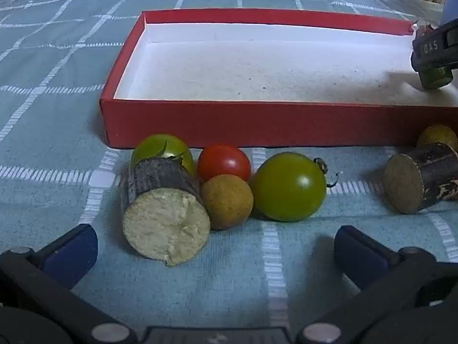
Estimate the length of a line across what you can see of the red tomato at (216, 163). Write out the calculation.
Actual span ≈ 2.7 cm
Edges: (197, 163), (250, 163)
Span in the image = 250 − 197 = 53 px
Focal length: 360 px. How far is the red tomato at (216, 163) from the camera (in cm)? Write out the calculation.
Depth = focal length × actual span ÷ span in the image = 360 × 2.7 ÷ 53 = 18.3 cm
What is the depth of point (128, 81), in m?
0.271
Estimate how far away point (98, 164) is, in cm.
20.2
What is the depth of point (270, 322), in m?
0.120
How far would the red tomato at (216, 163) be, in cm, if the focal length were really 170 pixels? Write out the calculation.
Depth = focal length × actual span ÷ span in the image = 170 × 2.7 ÷ 53 = 8.7 cm
